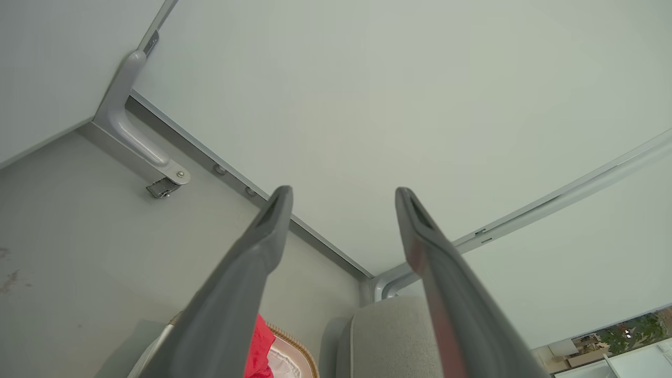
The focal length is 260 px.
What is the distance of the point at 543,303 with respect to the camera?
1033 millimetres

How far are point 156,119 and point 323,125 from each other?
0.445 metres

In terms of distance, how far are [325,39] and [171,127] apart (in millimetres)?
436

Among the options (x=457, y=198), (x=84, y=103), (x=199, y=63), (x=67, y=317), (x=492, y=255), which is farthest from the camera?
(x=492, y=255)

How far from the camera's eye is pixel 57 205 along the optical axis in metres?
0.422

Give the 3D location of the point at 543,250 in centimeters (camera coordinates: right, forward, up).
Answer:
(71.1, 85.3, -24.0)

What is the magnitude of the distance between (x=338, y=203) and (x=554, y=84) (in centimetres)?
59.1

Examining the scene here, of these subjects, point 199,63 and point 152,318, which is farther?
point 199,63

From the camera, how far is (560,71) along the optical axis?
523 millimetres

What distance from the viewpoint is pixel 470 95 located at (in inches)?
22.17

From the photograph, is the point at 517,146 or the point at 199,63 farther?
the point at 517,146

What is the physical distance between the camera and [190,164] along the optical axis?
69.6cm

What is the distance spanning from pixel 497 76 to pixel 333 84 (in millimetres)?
352

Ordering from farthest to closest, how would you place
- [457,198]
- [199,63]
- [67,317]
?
[457,198]
[199,63]
[67,317]

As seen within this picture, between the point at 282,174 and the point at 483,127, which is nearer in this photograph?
the point at 483,127

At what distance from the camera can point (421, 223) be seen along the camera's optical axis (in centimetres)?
8.5

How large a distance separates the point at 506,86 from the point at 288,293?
74.5cm

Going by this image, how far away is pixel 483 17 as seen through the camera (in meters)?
0.470

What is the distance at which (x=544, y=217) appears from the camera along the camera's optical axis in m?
0.770

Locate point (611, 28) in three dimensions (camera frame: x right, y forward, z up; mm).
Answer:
(541, 463, 301)

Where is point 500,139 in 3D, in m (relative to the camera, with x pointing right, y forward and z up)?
(0.407, 0.626, 0.101)

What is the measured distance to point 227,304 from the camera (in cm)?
6.1

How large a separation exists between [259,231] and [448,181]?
706mm
